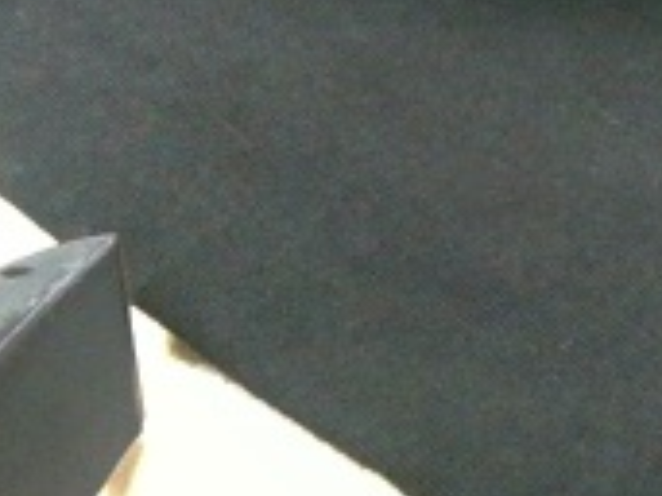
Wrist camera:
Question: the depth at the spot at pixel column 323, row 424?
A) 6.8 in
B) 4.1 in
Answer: B)

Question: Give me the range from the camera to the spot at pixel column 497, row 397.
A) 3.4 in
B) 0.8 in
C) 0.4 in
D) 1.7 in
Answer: A)

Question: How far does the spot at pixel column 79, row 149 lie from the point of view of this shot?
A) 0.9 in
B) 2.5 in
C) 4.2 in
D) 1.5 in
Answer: C)

